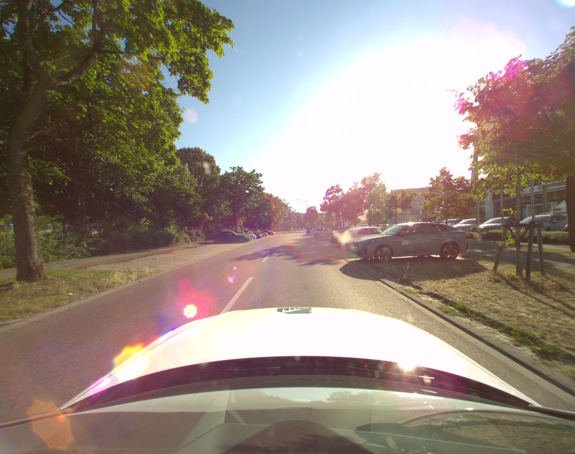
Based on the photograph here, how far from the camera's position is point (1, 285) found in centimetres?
610

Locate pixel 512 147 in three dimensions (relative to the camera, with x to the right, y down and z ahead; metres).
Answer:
(5.34, -1.87, 5.19)

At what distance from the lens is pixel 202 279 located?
6883mm

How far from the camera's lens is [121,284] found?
6623 millimetres

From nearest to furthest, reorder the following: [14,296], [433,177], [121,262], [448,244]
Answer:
[14,296]
[448,244]
[121,262]
[433,177]

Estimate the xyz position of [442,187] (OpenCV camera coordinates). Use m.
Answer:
(14.15, -3.54, 20.12)

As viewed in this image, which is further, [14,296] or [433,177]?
[433,177]

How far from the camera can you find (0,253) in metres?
9.07

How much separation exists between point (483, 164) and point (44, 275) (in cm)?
1253

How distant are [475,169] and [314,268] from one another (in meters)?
5.43

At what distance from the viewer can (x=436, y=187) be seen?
2035cm

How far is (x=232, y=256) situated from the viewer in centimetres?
1318

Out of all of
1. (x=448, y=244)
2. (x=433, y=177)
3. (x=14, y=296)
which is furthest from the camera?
(x=433, y=177)

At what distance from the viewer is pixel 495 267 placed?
6.64 m

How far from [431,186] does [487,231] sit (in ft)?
23.9

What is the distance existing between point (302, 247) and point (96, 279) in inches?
488

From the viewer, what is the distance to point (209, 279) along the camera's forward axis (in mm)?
6759

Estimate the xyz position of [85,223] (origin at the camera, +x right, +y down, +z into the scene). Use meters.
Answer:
(-14.22, -0.13, 14.86)

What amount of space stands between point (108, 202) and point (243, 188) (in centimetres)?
1362

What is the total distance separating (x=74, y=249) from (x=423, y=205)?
1083 inches

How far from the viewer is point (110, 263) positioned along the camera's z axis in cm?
1109

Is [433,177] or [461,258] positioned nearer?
[461,258]

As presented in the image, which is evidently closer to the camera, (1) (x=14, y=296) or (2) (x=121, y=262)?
(1) (x=14, y=296)
